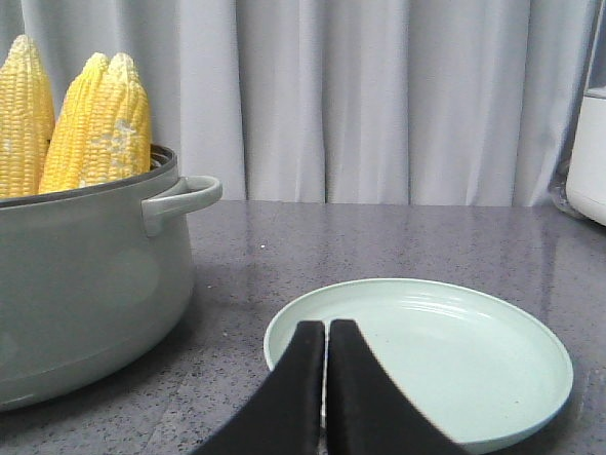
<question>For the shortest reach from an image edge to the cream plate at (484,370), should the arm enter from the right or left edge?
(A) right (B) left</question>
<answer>A</answer>
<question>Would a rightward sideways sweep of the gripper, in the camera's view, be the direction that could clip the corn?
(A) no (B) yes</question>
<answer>A</answer>
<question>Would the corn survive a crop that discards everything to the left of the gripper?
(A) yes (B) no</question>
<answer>B</answer>
